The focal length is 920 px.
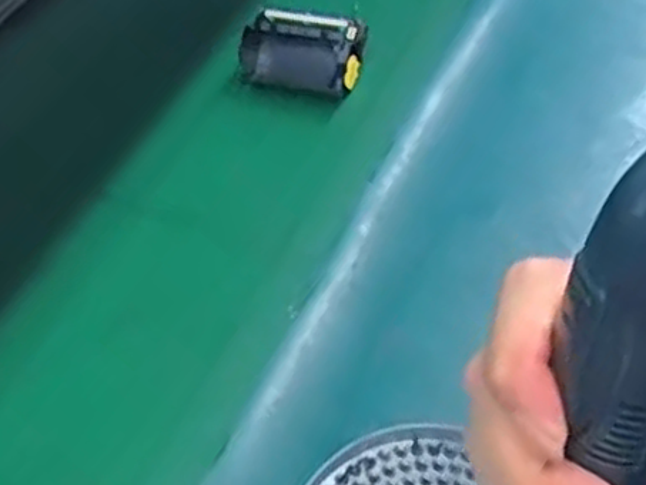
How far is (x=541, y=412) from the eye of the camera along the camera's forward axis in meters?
0.24

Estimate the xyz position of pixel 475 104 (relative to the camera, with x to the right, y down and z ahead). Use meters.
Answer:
(0.087, -0.079, 0.522)

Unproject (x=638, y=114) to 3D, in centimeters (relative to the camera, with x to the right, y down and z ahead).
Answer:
(18.1, -7.4, 52.9)

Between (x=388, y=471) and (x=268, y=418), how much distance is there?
2.21 inches

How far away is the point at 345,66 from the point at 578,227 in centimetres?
16.1

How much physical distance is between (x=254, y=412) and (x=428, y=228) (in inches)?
5.12

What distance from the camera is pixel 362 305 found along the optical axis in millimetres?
439

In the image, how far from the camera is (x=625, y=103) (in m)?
0.53

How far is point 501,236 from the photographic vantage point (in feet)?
1.54

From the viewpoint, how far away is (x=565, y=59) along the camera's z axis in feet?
1.82

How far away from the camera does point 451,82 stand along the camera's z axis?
532mm

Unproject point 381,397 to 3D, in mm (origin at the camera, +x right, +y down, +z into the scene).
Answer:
(25, 65, 408)

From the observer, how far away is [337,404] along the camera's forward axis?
16.01 inches

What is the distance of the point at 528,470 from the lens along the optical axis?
0.804ft

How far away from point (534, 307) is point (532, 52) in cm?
34.7

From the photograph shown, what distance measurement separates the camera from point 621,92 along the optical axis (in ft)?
1.77

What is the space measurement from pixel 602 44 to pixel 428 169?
16.2cm

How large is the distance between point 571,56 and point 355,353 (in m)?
0.25
